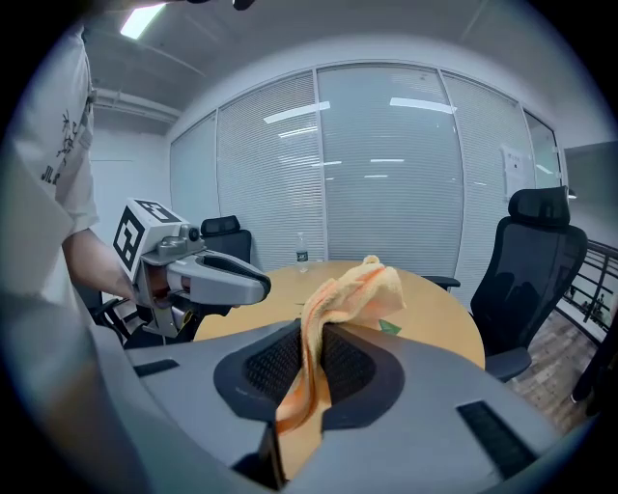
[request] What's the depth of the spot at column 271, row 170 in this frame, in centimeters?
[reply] roughly 112.7 centimeters
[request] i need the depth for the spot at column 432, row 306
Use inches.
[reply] roughly 17.1 inches
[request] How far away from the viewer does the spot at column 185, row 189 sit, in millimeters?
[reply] roughly 1452 millimeters
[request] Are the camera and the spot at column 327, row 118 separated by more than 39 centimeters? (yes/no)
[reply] yes
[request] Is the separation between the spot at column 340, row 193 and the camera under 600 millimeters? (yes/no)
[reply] no
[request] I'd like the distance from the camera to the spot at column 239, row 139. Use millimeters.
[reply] roughly 1134 millimeters
